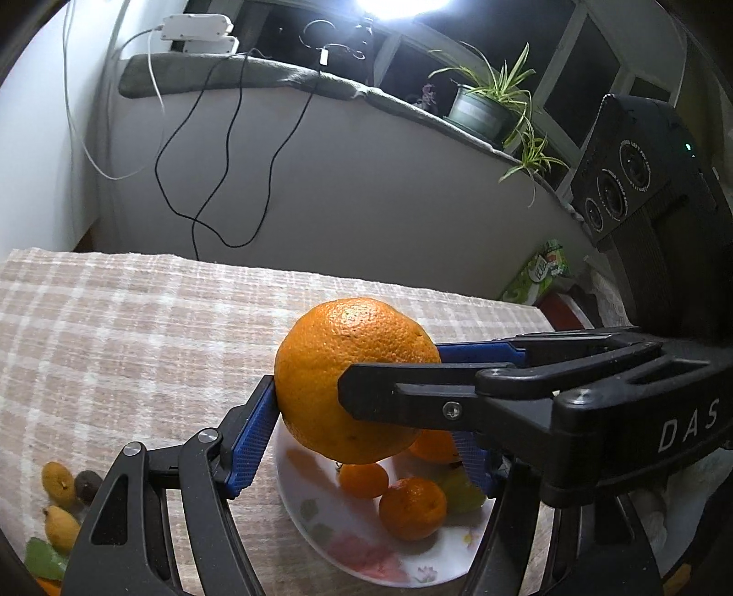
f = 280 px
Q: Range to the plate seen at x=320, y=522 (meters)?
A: 0.106 m or so.
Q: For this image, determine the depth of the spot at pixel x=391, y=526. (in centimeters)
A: Approximately 11.4 cm.
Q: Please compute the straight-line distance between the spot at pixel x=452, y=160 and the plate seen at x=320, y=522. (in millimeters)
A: Around 601 mm, point to point.
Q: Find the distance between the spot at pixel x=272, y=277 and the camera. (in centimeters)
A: Roughly 25.3 cm from the viewpoint.
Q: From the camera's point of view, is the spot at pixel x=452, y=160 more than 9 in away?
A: yes
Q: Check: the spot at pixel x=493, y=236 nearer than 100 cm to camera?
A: yes
